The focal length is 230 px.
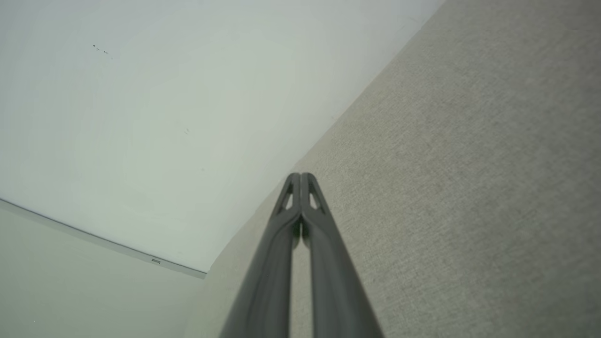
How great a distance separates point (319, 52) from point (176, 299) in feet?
3.656

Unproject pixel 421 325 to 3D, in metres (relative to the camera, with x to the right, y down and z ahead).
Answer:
(0.079, 0.103, 0.142)

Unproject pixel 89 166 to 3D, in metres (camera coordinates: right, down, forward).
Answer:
(-0.687, 0.004, 0.733)

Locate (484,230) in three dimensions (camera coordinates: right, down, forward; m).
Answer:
(0.115, 0.040, 0.137)

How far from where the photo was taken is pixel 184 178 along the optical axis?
29.10 inches

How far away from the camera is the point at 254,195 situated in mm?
770

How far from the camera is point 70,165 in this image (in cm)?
73.3

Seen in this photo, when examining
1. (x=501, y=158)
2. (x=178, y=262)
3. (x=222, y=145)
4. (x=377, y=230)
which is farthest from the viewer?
(x=178, y=262)

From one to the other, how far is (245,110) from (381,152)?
43.8 centimetres

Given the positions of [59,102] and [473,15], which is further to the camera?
[59,102]

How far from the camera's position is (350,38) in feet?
1.634

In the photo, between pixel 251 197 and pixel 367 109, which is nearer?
pixel 367 109

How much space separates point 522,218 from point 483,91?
0.364ft

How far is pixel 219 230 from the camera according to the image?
0.884m

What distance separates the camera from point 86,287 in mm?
814

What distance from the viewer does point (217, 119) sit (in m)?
0.619

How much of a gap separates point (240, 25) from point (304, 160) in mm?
327

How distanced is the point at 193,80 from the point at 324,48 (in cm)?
32.4

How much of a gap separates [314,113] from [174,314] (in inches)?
39.42

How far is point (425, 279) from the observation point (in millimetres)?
153

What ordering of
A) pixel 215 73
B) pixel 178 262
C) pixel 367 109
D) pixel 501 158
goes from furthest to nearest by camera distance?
pixel 178 262 → pixel 215 73 → pixel 367 109 → pixel 501 158

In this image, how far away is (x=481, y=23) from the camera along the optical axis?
22.5 centimetres

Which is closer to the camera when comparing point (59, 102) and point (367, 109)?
point (367, 109)
